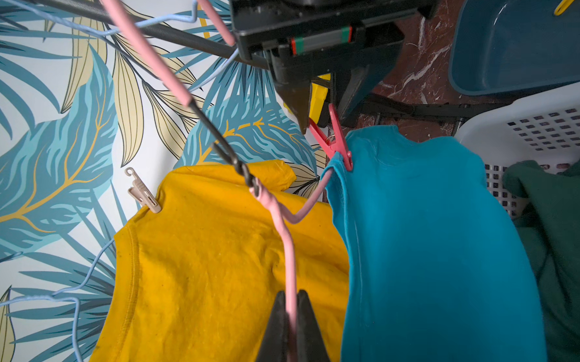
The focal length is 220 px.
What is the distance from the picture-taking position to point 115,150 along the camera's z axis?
544 millimetres

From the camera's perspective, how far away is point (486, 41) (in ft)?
1.092

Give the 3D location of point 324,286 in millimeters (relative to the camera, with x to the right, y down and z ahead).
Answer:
(62, 177, 398)

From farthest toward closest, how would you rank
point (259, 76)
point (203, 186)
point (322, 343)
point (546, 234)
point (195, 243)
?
point (259, 76)
point (203, 186)
point (195, 243)
point (546, 234)
point (322, 343)

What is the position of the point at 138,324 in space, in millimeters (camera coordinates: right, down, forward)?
(-182, 161, 266)

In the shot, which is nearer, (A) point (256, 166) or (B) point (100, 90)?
(A) point (256, 166)

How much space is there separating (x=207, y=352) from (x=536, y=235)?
375mm

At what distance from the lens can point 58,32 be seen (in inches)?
19.43

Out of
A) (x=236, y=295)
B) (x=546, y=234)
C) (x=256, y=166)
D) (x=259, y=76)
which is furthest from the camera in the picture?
(x=259, y=76)

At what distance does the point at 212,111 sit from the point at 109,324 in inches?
19.84

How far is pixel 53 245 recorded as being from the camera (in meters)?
0.505

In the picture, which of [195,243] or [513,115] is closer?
[513,115]

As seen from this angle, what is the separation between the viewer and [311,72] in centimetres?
11.2

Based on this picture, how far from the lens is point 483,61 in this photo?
0.335 metres

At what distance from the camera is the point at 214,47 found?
27.5 cm

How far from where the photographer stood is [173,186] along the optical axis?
15.60 inches

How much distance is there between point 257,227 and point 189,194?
139 mm

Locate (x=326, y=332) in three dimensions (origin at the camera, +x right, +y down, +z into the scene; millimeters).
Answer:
(59, 230, 361)

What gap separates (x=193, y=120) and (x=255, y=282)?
0.462 meters

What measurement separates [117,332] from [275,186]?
0.321 meters

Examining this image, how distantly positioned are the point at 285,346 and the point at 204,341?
0.274 metres

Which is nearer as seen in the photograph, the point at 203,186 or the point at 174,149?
the point at 203,186

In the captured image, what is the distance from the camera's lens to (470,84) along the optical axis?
12.91 inches
